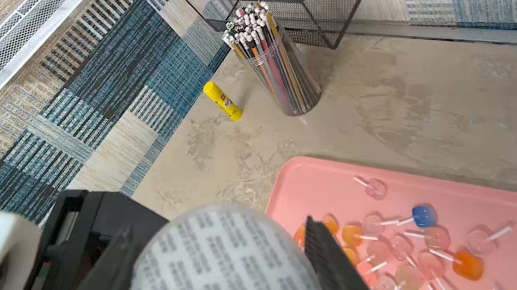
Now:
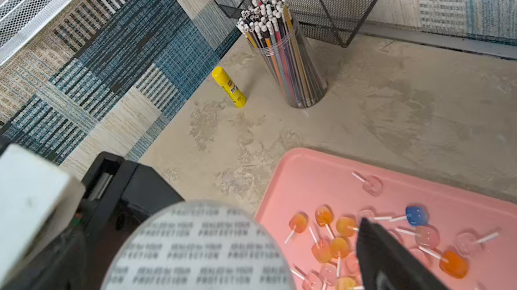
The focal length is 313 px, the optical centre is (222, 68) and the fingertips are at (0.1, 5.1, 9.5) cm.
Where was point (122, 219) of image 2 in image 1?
[96, 255]
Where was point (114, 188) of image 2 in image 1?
[82, 226]
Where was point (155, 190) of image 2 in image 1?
[128, 222]
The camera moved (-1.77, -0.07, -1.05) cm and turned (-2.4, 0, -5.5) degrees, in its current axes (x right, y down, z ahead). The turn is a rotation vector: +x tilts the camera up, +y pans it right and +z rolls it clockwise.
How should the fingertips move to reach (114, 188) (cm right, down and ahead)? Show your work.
In image 1: (82, 226)
Lens distortion: small
Without the rotation = (82, 226) rotated by (2.4, 0, 5.5) degrees = (71, 196)
Parallax in x = 71 - 114 = -43 px
Pixels from centre = 71 - 222 = -151 px
Depth = (focal length · move right - pixels from centre · move ahead) / parallax = (313 · (-1.77) - (-151) · (-1.05)) / (-43) = (-554.01 - 158.55) / (-43) = -712.56 / (-43) = 16.6 cm
Right of the camera ≈ -5.7 cm
Down from the camera ≈ 6.0 cm
From the fingertips = (right, down, depth) - fingertips = (-5.7, 6.0, 16.6) - (0.1, 5.1, 9.5) = (-5.8, 0.9, 7.1) cm
Between the fingers? no
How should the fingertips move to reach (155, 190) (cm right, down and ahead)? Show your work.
In image 1: (128, 222)
Lens distortion: small
Without the rotation = (128, 222) rotated by (2.4, 0, 5.5) degrees = (116, 197)
Parallax in x = 116 - 155 = -39 px
Pixels from centre = 116 - 222 = -106 px
Depth = (focal length · move right - pixels from centre · move ahead) / parallax = (313 · (-1.77) - (-106) · (-1.05)) / (-39) = (-554.01 - 111.3) / (-39) = -665.31 / (-39) = 17.1 cm
Right of the camera ≈ -3.7 cm
Down from the camera ≈ 6.2 cm
From the fingertips = (right, down, depth) - fingertips = (-3.7, 6.2, 17.1) - (0.1, 5.1, 9.5) = (-3.8, 1.1, 7.6) cm
Between the fingers? no
